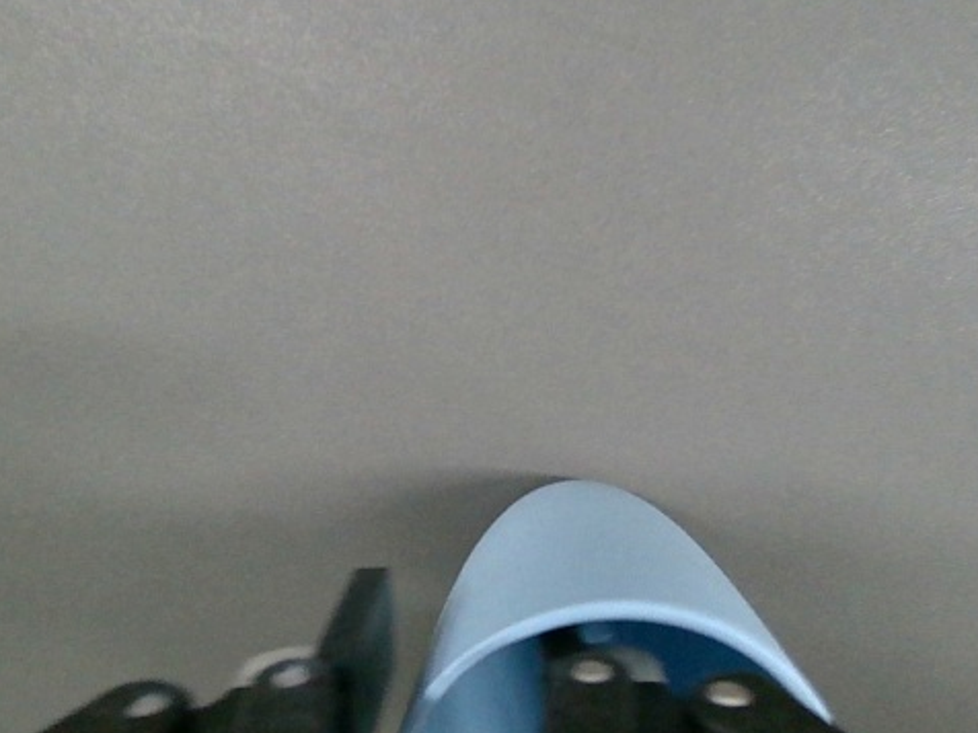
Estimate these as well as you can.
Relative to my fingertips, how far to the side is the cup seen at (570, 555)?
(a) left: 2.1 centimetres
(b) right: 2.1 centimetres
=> (b)
